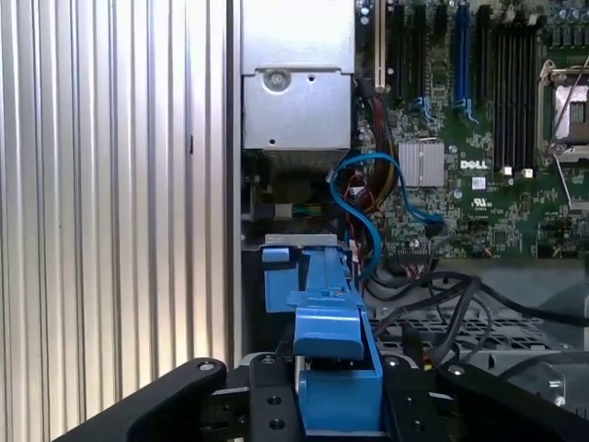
Please determine how far apart the point at 213,45 and the blue carrier @ 333,364 are.
35.7 cm
How far does the camera sit from the blue carrier @ 333,364?
11.2 cm
the depth at the point at 213,45?
37.1 cm
What depth does the camera see the point at 340,184 at?
32.1 cm
Is the point at 552,216 nearer the camera than the point at 176,383 is? Return a boolean.
false
Measure the straight-line distance from the point at 340,184 to the point at 552,216.
22.0 cm
